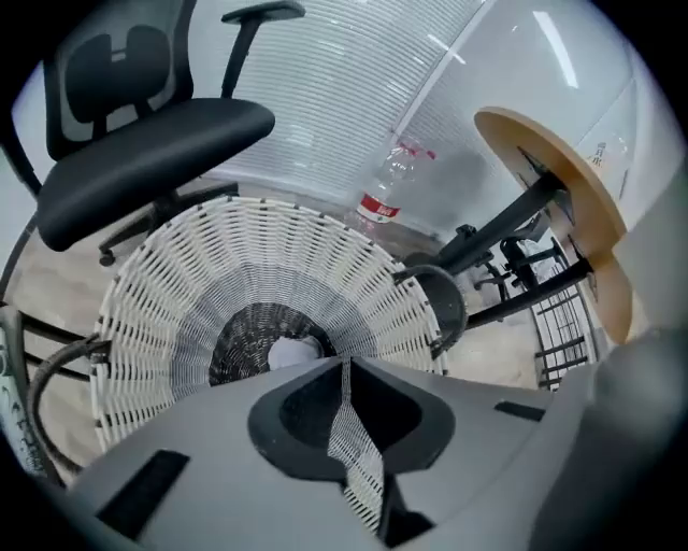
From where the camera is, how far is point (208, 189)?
19.12 inches

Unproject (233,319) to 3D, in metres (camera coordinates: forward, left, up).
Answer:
(0.333, 0.258, -0.096)

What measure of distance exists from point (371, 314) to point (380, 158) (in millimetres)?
657

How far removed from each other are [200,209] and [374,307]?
0.976 feet

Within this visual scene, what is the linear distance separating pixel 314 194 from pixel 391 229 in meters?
0.542

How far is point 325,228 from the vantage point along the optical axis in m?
0.233

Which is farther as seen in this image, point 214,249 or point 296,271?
point 296,271

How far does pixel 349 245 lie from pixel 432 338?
0.583 ft

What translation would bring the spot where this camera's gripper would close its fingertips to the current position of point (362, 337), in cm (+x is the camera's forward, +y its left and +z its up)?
(21.5, -3.1, -7.0)

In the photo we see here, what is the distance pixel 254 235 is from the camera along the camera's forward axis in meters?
0.229

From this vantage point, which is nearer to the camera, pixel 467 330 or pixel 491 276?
pixel 467 330

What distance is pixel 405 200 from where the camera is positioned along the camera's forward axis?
3.111 feet

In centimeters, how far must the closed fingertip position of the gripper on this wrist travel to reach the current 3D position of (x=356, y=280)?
17.6

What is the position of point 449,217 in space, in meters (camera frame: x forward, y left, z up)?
(1.054, -0.795, 0.454)

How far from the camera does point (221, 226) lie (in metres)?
0.187

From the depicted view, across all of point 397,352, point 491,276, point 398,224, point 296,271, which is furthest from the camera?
point 491,276

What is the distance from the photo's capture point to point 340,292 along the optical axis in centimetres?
31.7

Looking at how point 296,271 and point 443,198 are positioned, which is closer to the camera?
point 296,271

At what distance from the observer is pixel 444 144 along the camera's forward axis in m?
0.614

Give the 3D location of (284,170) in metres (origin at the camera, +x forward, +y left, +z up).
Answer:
(0.745, 0.318, 0.576)

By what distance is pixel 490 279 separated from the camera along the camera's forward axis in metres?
1.152

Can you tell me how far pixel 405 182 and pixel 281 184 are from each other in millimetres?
654

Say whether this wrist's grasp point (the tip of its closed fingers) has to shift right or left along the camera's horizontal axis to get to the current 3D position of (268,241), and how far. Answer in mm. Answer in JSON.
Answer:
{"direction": "left", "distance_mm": 132}

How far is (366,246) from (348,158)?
0.734 m

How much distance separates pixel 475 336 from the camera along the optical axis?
874 mm

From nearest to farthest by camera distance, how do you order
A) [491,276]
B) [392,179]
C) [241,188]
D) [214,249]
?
[214,249]
[392,179]
[241,188]
[491,276]

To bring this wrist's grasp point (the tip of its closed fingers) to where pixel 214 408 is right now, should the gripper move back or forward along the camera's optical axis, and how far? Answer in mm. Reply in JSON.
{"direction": "back", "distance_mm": 66}
